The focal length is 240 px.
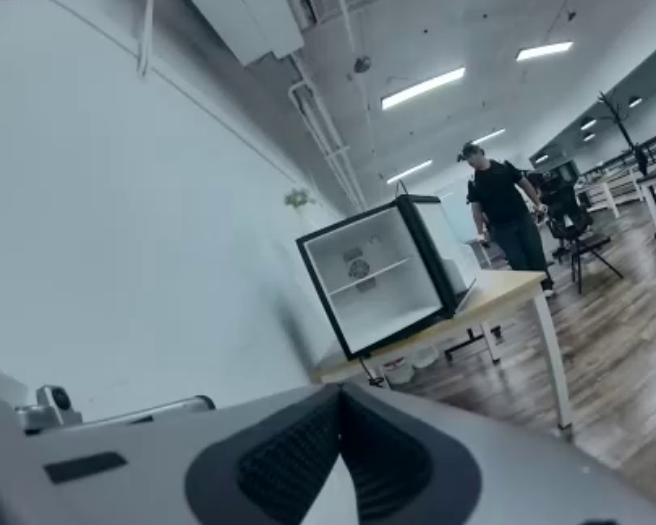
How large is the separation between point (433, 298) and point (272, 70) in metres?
3.135

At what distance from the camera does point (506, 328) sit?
6.763 feet

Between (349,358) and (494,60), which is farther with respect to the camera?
(494,60)

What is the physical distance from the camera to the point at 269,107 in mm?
2895

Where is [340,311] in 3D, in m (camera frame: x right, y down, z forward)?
(0.056, 0.216, 1.047)

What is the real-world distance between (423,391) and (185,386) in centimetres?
186.3

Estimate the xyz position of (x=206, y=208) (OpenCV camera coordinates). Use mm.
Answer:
(-461, -206, 868)

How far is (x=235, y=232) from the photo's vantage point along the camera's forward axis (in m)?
0.996

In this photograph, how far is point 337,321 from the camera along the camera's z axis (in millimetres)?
838

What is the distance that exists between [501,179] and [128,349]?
3.029 meters

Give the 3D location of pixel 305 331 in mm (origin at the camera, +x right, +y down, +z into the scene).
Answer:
(-113, 340, 1178)

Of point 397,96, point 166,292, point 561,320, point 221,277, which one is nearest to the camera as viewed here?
point 166,292

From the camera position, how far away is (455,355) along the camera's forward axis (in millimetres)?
2093

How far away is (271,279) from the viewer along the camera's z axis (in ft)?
3.628

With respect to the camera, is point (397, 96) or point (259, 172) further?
point (397, 96)

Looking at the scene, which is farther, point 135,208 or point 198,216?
point 198,216

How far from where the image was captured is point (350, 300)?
1059 mm

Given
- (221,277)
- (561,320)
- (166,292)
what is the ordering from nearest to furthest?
(166,292), (221,277), (561,320)

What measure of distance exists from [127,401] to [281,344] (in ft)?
2.033

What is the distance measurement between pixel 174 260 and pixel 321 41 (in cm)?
316.2

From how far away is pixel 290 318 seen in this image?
1098 mm

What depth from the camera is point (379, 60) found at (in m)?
2.888

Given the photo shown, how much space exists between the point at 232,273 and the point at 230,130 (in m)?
1.101
